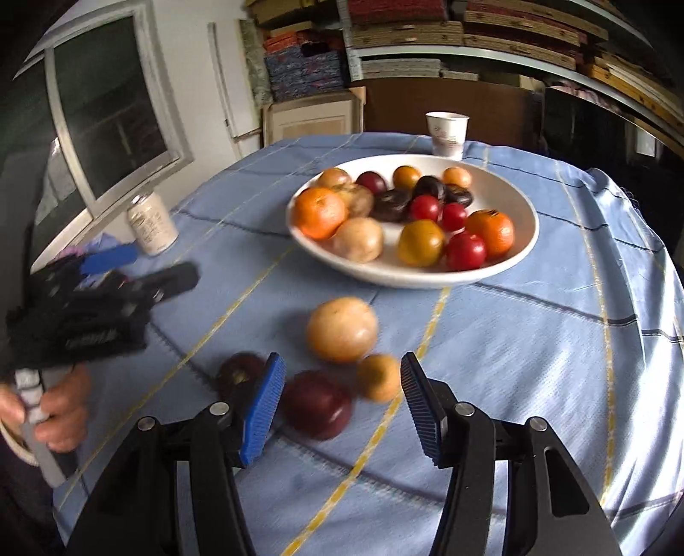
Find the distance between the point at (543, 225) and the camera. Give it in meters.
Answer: ~0.243 meters.
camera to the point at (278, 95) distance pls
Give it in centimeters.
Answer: ~130.9 centimeters.
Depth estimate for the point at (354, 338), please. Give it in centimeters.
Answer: ~15.6 centimeters.
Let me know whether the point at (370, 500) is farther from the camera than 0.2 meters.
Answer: No.
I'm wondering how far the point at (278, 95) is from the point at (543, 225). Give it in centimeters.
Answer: ~172.3 centimeters.
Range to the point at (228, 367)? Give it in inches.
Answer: ~6.1 inches.
